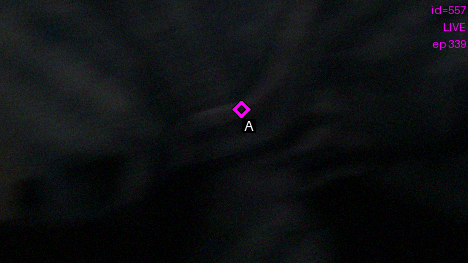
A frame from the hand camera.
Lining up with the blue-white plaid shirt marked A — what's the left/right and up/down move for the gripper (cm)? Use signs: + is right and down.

(-0.8, -3.2)

